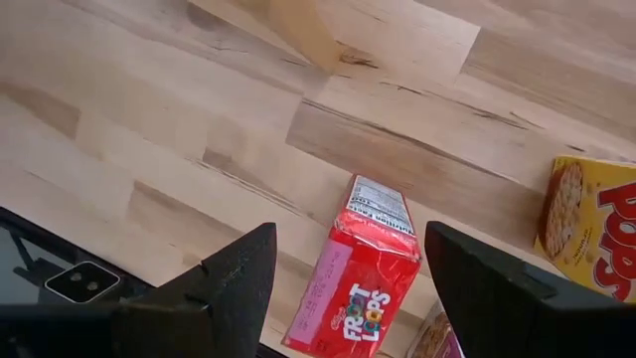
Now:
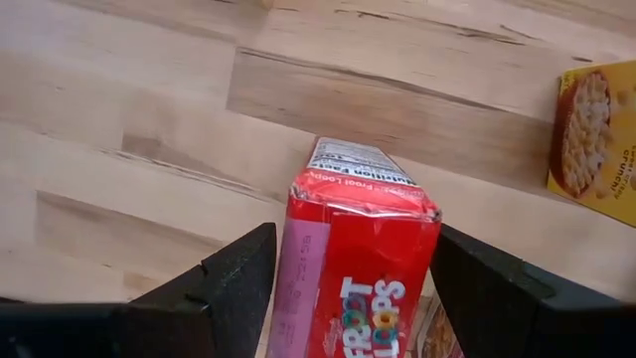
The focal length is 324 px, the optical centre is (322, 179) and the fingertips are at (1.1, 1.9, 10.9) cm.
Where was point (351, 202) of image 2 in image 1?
[369, 238]
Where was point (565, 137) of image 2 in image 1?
[551, 209]
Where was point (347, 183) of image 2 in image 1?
[369, 225]
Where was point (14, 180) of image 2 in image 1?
[120, 169]
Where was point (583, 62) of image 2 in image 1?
[576, 150]
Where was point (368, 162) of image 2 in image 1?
[387, 210]
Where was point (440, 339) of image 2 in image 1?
[432, 341]
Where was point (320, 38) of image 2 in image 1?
[365, 101]
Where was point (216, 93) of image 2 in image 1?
[279, 130]
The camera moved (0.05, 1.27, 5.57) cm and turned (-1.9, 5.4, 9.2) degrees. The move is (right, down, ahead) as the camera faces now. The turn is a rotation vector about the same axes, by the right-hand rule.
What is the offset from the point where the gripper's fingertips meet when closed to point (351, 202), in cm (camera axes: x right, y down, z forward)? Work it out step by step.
In image 1: (369, 238)
Lens distortion: small
With the camera's turn undone = (369, 238) rotated by (1.9, -5.4, -9.2) degrees = (346, 221)
Disparity in y = 221 − 202 = 19 px
Pixels from centre = 221 − 179 = 42 px
Depth = (focal length × move down − pixels from centre × move ahead) / disparity = (324 × 1.27 − 42 × 5.57) / 19 = (411.48 − 233.94) / 19 = 177.54 / 19 = 9.3 cm
Right of the camera = (x − centre x) × depth / focal length = (351 − 322) × 9.3 / 324 = 0.8 cm
Down from the camera = (y − centre y) × depth / focal length = (202 − 179) × 9.3 / 324 = 0.7 cm
From the fingertips = (right, down, depth) − fingertips = (0.8, 0.7, 9.3) − (1.1, 1.9, 10.9) = (-0.3, -1.2, -1.6) cm
Between the fingers? maybe
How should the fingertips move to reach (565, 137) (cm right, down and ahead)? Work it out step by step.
In image 1: (551, 209)
Lens distortion: small
With the camera's turn undone = (551, 209) rotated by (1.9, -5.4, -9.2) degrees = (509, 164)
Disparity in x = 509 − 565 = -56 px
Pixels from centre = 509 − 322 = 187 px
Depth = (focal length × move right − pixels from centre × move ahead) / disparity = (324 × 0.05 − 187 × 5.57) / (-56) = (16.2 − 1041.59) / (-56) = -1025.39 / (-56) = 18.3 cm
Right of the camera ≈ 14.0 cm
Down from the camera ≈ -2.4 cm
From the fingertips = (right, down, depth) − fingertips = (14.0, -2.4, 18.3) − (1.1, 1.9, 10.9) = (12.9, -4.3, 7.4) cm
Between the fingers? no
